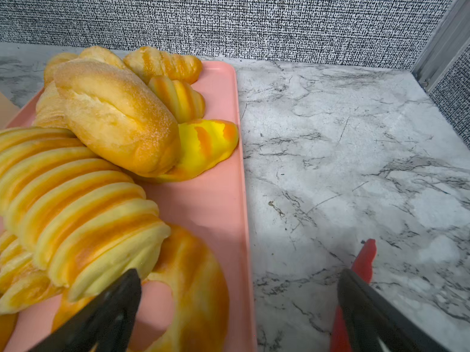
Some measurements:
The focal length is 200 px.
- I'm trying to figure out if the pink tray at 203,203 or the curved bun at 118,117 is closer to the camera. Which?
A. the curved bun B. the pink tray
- A. the curved bun
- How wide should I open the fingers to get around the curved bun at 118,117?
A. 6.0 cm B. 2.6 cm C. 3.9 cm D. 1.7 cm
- A. 6.0 cm
